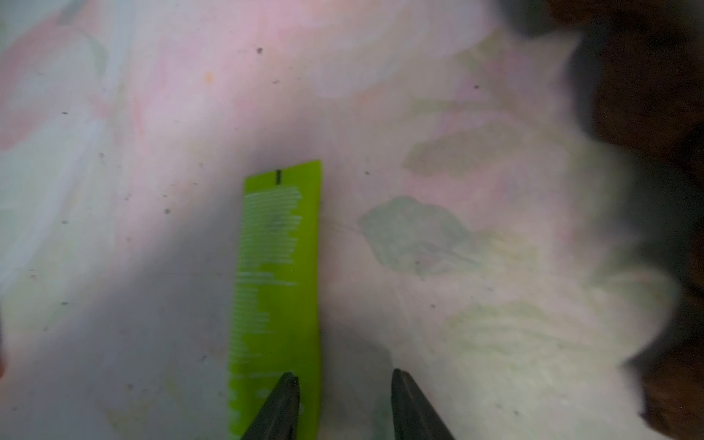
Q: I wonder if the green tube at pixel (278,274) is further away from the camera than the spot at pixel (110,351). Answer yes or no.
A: no
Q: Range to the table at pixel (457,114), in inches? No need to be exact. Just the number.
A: 4
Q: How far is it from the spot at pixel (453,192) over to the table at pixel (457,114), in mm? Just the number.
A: 31
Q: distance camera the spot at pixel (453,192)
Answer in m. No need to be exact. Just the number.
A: 0.10
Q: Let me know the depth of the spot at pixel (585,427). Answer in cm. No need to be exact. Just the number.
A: 9
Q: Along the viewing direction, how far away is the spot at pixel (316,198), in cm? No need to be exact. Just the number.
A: 10
